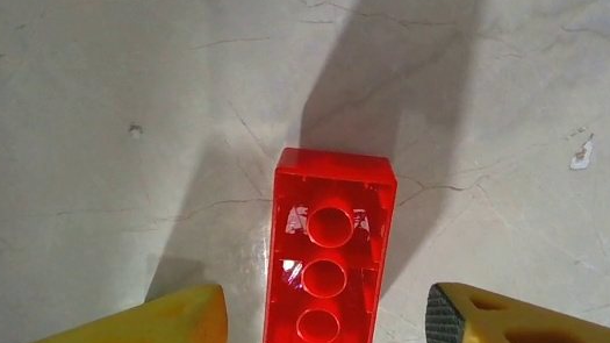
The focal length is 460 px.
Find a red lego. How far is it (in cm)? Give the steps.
Position in the image: (334, 198)
Endpoints: (270, 257), (382, 269)
Size in the image = √((382 - 270)² + (269 - 257)²) = 113 px
Real size ≈ 3.1 cm
Depth = focal length × real size / size in the image = 460 × 3.1 / 113 = 12.6 cm
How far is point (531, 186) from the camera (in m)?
0.140
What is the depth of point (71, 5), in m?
0.131
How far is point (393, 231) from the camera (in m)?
0.146
